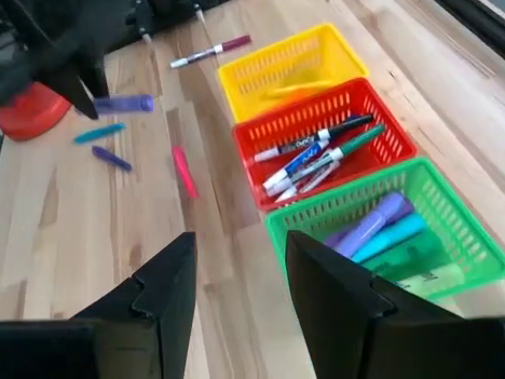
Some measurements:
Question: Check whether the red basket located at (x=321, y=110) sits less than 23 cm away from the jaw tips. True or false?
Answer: False

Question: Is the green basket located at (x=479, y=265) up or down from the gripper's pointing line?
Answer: Down

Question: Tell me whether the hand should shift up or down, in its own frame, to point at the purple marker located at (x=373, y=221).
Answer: Down

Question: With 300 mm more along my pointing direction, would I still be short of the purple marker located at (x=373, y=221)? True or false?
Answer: False

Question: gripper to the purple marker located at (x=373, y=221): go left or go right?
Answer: Right

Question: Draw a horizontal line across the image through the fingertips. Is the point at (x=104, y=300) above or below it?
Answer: Below

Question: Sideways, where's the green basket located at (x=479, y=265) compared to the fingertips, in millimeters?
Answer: Right 195 mm

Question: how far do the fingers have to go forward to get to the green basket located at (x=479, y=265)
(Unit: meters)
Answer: Approximately 0.131 m

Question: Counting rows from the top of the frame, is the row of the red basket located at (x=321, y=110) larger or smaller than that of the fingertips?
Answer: Smaller

